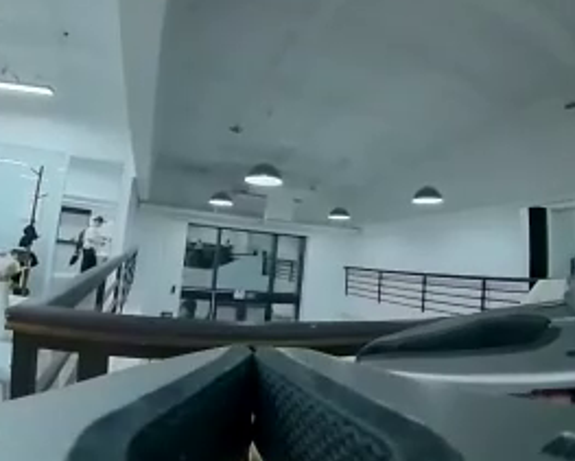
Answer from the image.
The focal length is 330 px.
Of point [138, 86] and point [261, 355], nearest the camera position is point [261, 355].
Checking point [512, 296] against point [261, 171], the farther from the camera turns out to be point [512, 296].
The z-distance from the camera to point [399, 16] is 267 cm.
